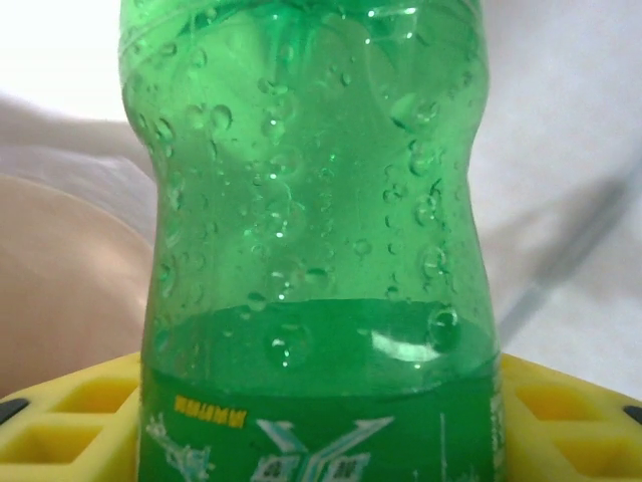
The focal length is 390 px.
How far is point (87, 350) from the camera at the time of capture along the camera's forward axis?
349mm

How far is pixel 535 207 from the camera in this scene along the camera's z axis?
25.50 inches

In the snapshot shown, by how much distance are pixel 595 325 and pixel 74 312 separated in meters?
0.812

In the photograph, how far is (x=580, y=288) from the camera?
2.428ft

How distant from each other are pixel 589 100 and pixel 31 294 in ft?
2.291

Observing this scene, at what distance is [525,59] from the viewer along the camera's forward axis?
1.521 feet

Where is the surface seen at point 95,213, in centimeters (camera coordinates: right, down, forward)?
(-17.4, -2.0, 30.2)

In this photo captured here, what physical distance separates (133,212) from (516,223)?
593 mm

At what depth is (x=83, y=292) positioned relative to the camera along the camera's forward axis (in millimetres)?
328

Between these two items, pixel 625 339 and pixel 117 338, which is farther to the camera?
pixel 625 339

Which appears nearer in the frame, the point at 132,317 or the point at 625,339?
the point at 132,317

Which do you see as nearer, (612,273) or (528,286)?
(612,273)

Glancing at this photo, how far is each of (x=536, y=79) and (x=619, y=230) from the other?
387 millimetres

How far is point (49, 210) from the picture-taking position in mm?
303

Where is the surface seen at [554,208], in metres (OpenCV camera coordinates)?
(0.403, -0.053, 0.669)

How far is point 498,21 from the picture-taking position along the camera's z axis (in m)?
0.422

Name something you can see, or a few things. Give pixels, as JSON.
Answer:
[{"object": "green bottle", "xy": [312, 201]}]

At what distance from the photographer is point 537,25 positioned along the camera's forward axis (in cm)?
44.1
